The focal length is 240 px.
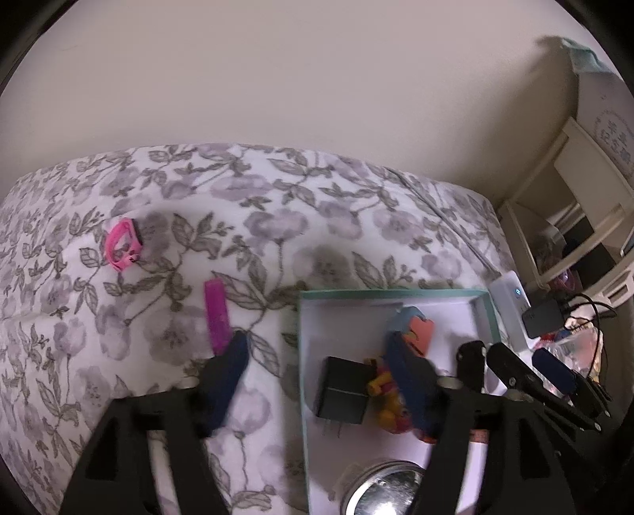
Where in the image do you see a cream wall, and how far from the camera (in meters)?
(297,79), 0.262 meters

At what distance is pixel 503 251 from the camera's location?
0.336 m

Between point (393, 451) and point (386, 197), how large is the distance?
1.034ft

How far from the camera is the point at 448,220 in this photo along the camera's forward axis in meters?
0.326

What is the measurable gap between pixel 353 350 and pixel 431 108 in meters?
0.366

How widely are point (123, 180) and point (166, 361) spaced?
11.43 inches

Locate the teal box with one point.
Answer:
(303, 357)

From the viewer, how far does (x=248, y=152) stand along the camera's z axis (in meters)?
0.325

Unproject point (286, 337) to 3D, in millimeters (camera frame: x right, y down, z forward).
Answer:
(-27, 59, 216)

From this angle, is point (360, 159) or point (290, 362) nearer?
point (290, 362)

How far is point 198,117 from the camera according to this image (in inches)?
11.62

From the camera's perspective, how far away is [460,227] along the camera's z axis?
1.095 ft

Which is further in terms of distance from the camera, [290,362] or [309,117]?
[309,117]

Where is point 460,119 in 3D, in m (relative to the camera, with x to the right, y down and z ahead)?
(0.239, -0.253, 0.291)

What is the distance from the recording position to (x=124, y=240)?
0.748 feet

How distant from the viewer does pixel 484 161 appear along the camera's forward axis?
35.2 centimetres

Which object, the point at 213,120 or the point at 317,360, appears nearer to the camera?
the point at 317,360

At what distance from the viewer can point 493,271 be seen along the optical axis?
302 mm
